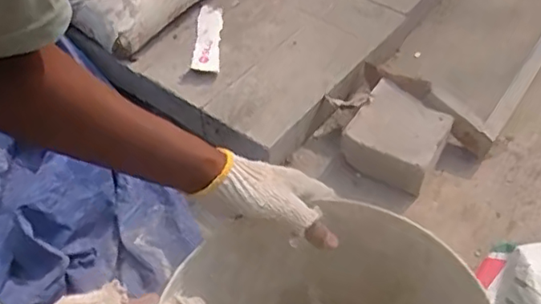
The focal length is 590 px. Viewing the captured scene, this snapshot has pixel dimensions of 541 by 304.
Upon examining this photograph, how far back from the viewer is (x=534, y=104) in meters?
1.48

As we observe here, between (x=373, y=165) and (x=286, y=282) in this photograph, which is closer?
(x=286, y=282)

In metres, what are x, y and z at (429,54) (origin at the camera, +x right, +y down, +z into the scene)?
(0.443, -0.274, 1.627)

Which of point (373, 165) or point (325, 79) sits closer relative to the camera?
point (373, 165)

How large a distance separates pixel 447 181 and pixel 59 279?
0.84 metres

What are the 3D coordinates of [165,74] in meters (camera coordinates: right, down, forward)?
(-0.256, -0.189, 1.444)

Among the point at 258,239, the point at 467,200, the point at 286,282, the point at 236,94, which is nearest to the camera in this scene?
the point at 258,239

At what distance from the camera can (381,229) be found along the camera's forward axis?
0.60 meters

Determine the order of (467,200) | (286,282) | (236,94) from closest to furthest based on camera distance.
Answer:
(286,282) → (467,200) → (236,94)

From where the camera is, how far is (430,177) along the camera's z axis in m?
1.33

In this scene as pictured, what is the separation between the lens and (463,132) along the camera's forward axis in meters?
1.33

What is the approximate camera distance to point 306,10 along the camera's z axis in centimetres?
172.5

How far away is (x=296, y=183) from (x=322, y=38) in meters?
1.08

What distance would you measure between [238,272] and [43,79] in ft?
1.01

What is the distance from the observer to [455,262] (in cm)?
55.2

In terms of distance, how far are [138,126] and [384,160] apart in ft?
2.78

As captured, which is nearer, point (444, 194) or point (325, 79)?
point (444, 194)

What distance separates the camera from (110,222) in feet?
4.33

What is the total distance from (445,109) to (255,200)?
93.6cm

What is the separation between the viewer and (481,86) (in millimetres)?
1461

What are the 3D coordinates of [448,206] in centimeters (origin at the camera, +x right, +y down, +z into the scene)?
(39.4, 12.1, 129.0)

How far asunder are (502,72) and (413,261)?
1.01m

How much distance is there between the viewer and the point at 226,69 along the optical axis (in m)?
1.46
